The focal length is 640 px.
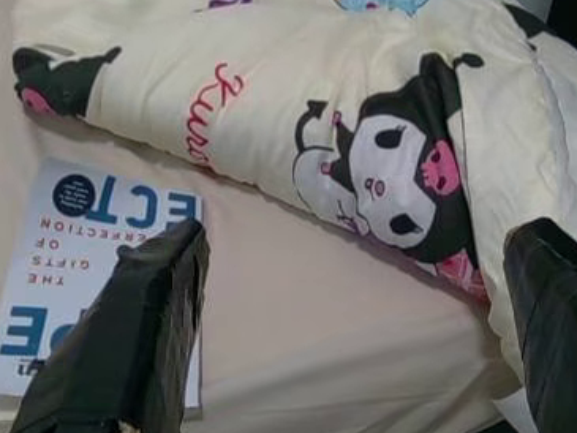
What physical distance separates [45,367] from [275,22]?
56.1cm

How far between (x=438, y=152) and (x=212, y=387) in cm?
24.3

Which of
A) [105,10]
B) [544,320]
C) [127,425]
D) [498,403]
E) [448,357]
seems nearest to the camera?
[127,425]

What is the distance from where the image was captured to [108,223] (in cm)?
54.2

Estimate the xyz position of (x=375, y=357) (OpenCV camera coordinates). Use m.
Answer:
(0.068, 0.108, 0.507)

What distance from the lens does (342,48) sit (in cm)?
56.6

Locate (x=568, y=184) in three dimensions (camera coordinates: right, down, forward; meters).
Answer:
(0.198, -0.023, 0.455)

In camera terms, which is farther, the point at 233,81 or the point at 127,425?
the point at 233,81

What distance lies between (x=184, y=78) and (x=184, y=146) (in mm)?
61

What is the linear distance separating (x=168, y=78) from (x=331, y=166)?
0.173 m

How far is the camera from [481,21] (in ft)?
1.824

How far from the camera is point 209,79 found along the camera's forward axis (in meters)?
0.561

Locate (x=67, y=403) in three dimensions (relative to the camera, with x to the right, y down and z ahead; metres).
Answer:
(-0.022, 0.019, 0.066)

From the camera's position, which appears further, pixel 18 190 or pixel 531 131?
pixel 18 190

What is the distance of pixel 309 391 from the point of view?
0.501 m

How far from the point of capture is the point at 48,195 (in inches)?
20.46

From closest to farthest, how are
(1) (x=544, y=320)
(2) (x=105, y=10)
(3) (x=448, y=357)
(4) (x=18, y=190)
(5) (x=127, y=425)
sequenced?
(5) (x=127, y=425) < (1) (x=544, y=320) < (3) (x=448, y=357) < (4) (x=18, y=190) < (2) (x=105, y=10)

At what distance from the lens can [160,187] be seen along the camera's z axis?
60.5 cm

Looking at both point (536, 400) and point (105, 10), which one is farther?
point (105, 10)

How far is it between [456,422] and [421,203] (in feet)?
0.695

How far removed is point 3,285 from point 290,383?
249mm

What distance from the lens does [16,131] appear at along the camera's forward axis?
0.662 metres

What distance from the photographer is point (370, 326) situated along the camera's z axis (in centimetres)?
51.4
